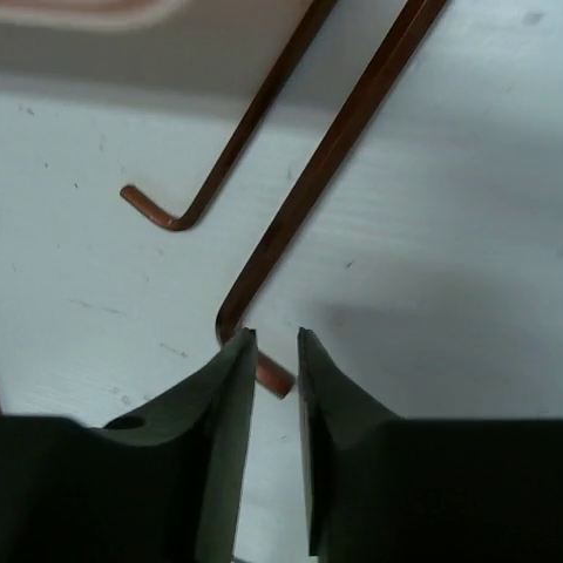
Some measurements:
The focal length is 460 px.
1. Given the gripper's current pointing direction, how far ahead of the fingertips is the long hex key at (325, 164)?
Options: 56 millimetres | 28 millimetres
56 millimetres
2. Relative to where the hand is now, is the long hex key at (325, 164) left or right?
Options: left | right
right
